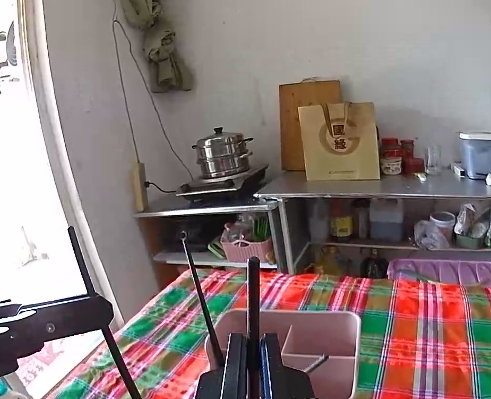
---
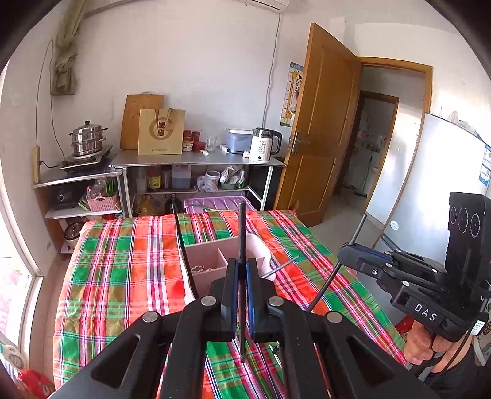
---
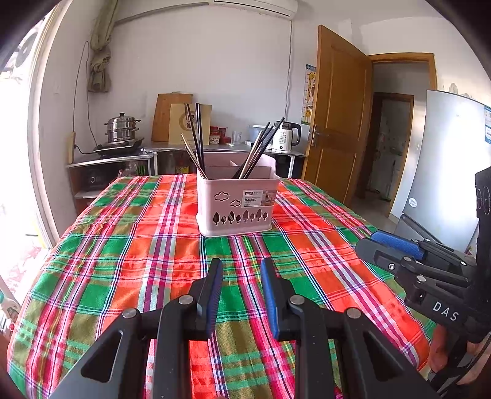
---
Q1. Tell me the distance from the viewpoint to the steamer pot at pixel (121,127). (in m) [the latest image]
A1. 1.05 meters.

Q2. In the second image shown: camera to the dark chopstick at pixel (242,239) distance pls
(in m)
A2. 0.13 meters.

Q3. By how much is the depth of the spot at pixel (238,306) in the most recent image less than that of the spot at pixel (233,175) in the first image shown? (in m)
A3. 1.24 meters.

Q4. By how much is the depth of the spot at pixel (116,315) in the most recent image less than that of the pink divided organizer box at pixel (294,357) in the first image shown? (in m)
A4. 0.11 meters.

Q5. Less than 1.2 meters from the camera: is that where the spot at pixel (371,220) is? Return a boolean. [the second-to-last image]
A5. False

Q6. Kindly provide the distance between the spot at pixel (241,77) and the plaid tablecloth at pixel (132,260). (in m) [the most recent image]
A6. 1.73 meters.

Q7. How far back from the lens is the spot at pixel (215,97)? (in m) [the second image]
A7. 1.31 meters.

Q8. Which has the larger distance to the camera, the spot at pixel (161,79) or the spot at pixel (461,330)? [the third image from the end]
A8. The spot at pixel (161,79).

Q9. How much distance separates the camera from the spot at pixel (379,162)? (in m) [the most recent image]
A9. 2.84 meters.

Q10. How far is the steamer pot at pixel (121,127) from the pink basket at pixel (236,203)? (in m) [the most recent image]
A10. 1.29 meters.

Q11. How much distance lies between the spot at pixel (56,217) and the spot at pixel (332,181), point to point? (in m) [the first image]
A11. 1.24 meters.

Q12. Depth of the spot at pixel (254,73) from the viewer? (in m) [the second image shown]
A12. 1.29 meters.

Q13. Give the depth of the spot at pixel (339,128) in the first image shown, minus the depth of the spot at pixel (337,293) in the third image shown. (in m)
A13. 1.02 meters.

